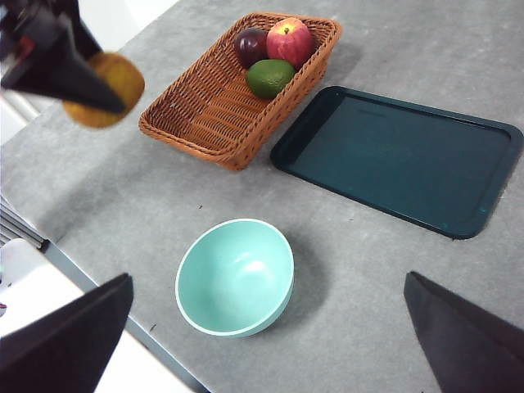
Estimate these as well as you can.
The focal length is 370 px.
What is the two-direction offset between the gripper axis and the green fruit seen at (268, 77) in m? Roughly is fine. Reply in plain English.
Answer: About 0.00 meters to the left and 0.04 meters up.
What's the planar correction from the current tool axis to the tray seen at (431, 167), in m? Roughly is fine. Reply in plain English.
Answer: To line the gripper up with the tray seen at (431, 167) in its own frame, it should move 0.19 meters to the right and 0.05 meters down.
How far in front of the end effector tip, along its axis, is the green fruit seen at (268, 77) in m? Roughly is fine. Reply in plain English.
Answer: It's 0.43 meters.
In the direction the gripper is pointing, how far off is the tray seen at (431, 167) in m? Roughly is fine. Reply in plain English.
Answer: Estimated 0.30 meters.
